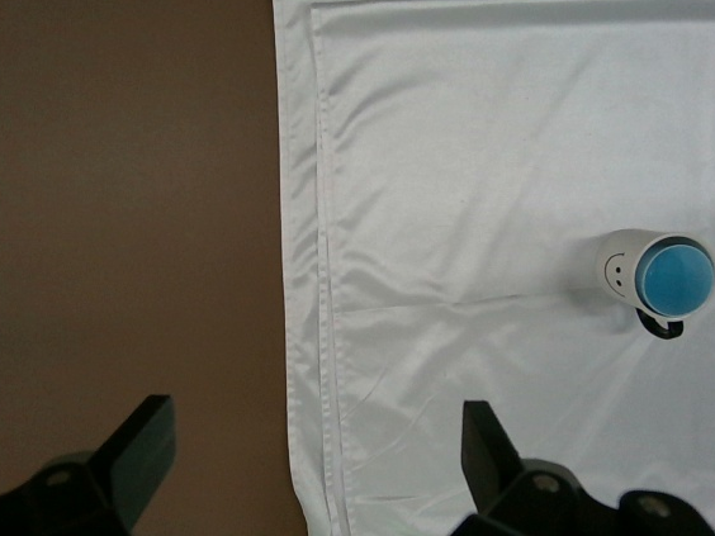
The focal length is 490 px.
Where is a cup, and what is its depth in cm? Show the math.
Location: (659, 273)
Endpoints: (629, 304), (682, 235)
Span in the image = sqrt((682 - 629)**2 + (304 - 235)**2) = 87 px
Actual span ~ 8.9 cm
Distance = focal length * actual span / span in the image = 490 * 8.9 / 87 = 50.1 cm
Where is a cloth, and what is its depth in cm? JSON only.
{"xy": [474, 131], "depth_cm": 57.3}
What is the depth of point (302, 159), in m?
0.573
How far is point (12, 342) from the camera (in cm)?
58.9
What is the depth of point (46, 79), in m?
0.559
